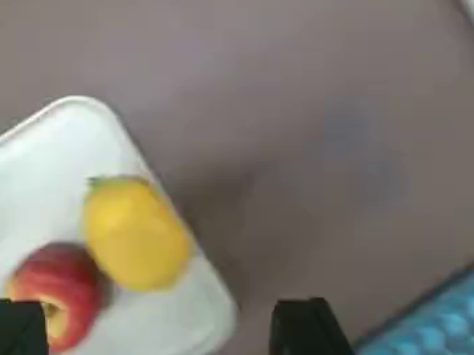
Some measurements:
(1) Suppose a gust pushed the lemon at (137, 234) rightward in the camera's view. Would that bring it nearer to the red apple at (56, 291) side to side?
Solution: no
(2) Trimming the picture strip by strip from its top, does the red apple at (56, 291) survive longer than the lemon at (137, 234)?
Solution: yes
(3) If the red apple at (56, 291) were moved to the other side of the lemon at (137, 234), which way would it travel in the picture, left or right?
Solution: right
